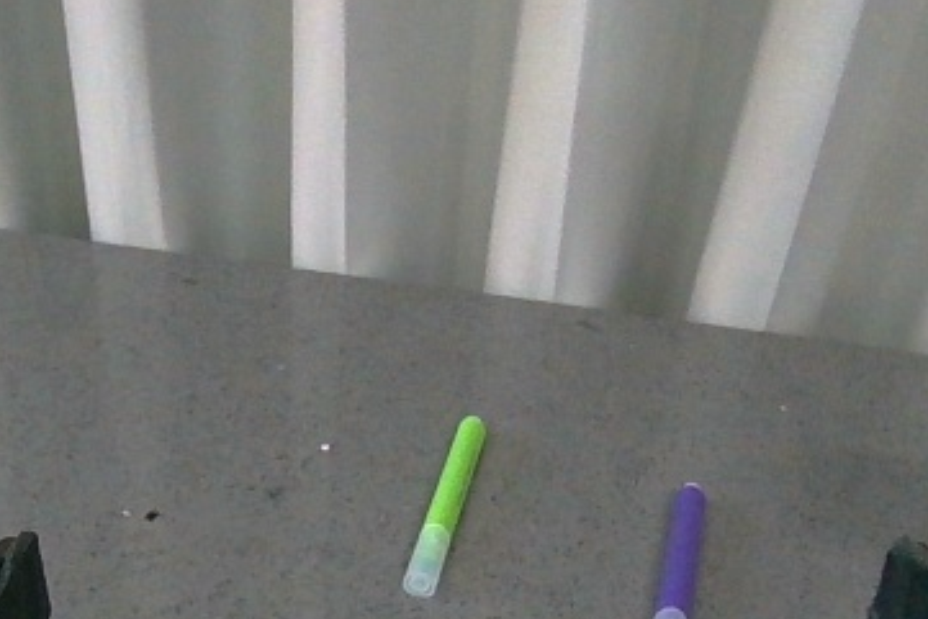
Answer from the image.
### To shift the view from the purple pen at (672, 584) toward the green marker at (443, 504), should the camera pan right or left?
Left.

### Would a block dropped immediately to the image-left of the green marker at (443, 504) crowd the space between the green marker at (443, 504) and the purple pen at (672, 584)?
No.

